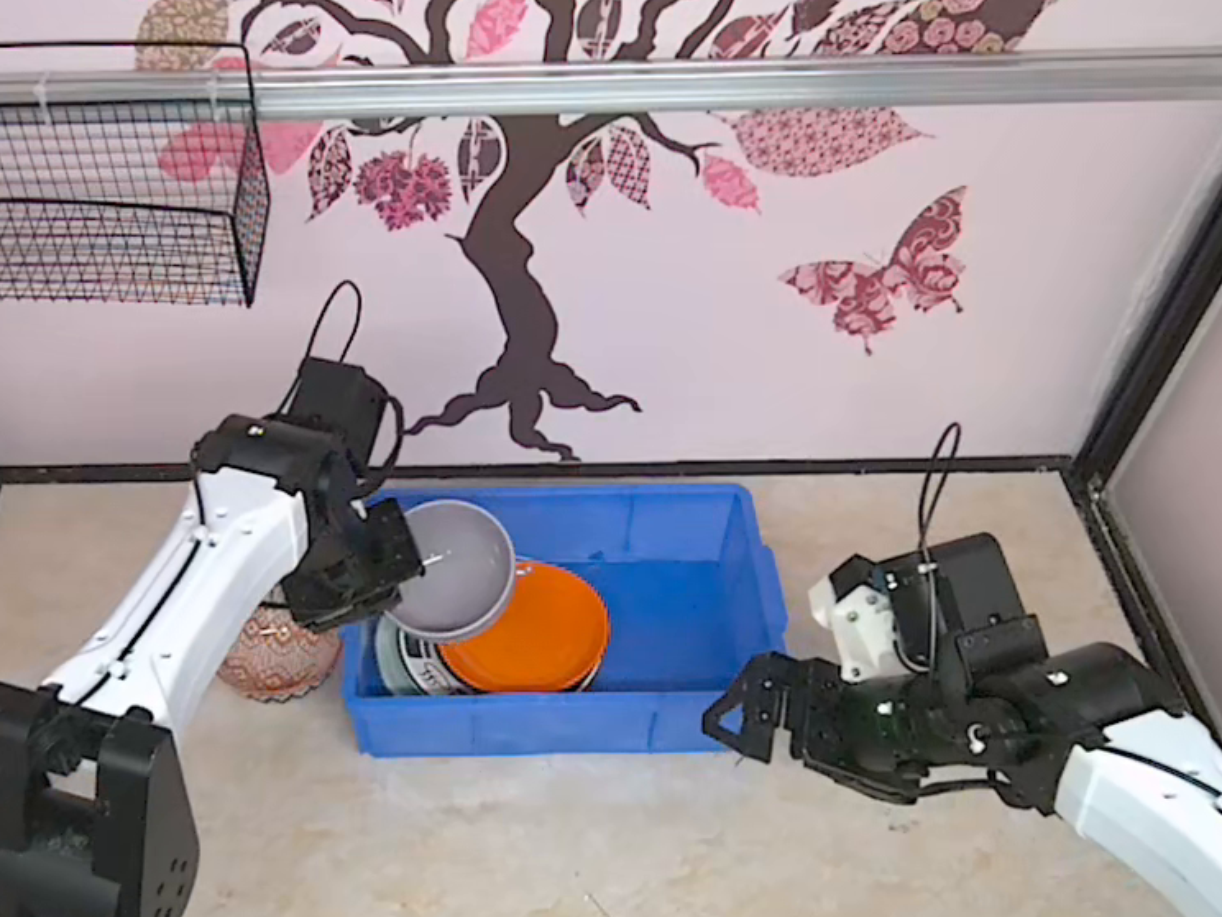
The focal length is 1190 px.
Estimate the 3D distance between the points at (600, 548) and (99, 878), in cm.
68.5
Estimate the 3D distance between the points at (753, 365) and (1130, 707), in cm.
70.0
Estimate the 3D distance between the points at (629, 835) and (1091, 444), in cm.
67.6
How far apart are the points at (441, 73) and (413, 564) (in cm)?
40.4
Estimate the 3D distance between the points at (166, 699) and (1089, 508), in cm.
105.4
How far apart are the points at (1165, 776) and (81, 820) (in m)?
0.501
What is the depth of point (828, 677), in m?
0.736
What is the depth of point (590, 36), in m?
0.930
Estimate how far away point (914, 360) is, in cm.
119.7
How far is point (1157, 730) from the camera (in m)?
0.554
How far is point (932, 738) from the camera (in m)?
0.673
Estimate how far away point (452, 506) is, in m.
0.948
